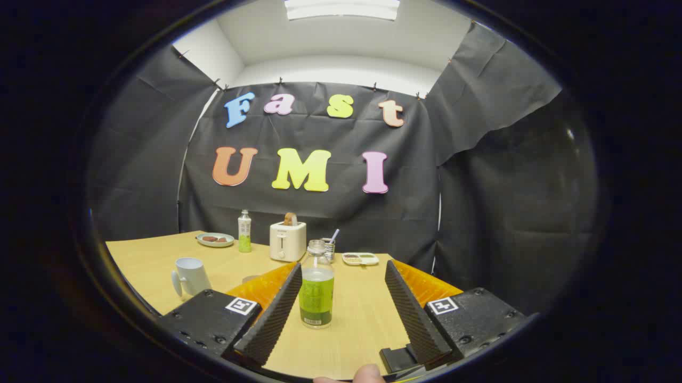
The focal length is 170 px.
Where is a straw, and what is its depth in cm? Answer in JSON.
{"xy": [334, 235], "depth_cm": 76.8}
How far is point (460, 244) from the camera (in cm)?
69.7
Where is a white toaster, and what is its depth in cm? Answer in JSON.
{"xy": [288, 241], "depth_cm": 62.9}
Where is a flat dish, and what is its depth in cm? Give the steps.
Pixel: (360, 259)
Opposite edges: (342, 259), (379, 259)
Size in the image = 379 − 342 = 37 px
Physical size ≈ 15.0 cm
Depth = focal length × physical size ÷ size in the image = 170 × 15.0 ÷ 37 = 68.9 cm
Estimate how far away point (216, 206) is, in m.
0.855
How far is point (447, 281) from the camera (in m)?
0.703
